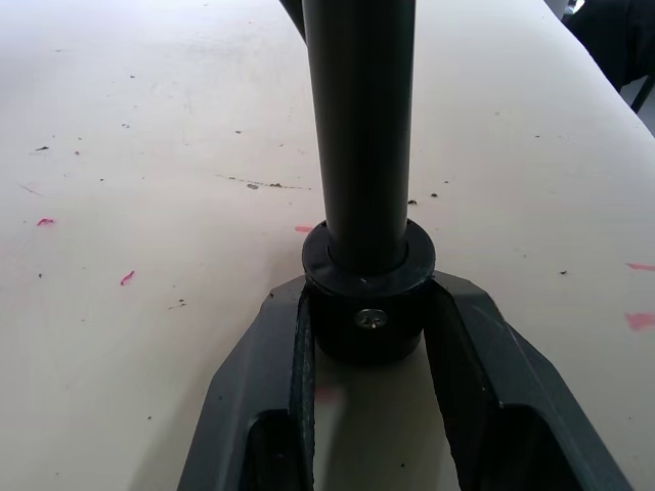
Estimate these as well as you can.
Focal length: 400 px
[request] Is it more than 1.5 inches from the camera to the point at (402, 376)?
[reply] Yes.
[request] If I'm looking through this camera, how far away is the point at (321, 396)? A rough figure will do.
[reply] Somewhere near 4 inches.
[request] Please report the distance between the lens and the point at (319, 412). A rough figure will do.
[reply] Estimated at 4 inches.
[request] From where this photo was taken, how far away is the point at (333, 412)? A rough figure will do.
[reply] 4 inches from the camera.
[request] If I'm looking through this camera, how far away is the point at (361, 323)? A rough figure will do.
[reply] The depth is 3 inches.
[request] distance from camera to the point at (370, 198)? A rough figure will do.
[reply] It's 3 inches away.
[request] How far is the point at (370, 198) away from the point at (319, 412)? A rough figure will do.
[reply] I'd say 2 inches.
